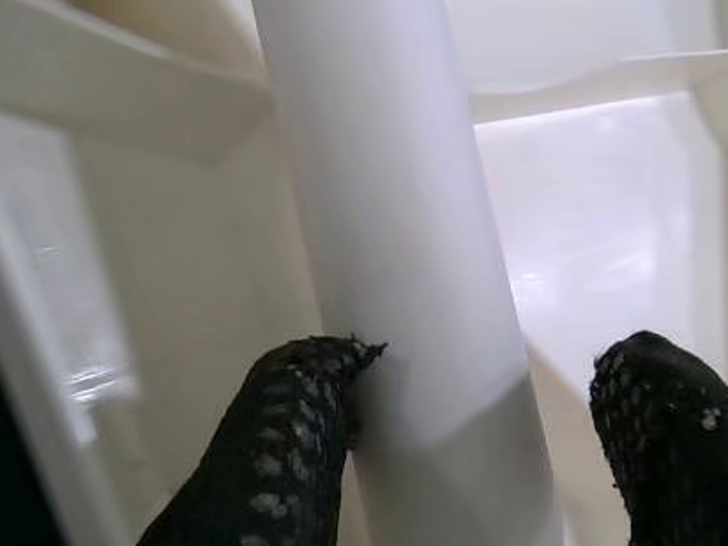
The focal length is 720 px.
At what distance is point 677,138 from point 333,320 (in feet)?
0.734

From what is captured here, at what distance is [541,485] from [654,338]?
0.083 ft

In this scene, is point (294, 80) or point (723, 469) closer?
point (723, 469)

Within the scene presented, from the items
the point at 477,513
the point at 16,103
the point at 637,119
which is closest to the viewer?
the point at 477,513

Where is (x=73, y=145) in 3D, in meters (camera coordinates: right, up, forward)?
(-0.058, 0.025, 0.151)

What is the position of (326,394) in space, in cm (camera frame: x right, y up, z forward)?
(-0.4, -1.5, 8.6)

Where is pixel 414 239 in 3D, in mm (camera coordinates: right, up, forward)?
(7, 4, 99)

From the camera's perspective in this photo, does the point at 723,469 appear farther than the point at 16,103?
No

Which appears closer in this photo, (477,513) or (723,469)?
(723,469)

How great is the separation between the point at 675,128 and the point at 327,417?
245mm

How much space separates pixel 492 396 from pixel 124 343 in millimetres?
83

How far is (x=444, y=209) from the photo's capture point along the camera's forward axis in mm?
101

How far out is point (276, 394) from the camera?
81 mm

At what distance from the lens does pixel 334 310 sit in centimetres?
10.4

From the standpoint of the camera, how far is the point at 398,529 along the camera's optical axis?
9.5 centimetres

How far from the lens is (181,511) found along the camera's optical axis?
2.55 inches

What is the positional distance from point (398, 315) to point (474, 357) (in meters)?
0.012

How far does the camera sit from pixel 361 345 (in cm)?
9.9

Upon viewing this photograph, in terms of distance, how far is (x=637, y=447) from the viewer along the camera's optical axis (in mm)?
82

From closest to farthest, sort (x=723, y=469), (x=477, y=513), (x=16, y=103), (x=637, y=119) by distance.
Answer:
(x=723, y=469) → (x=477, y=513) → (x=16, y=103) → (x=637, y=119)

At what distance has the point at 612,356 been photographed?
0.094 metres

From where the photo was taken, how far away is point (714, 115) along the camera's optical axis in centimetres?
28.8
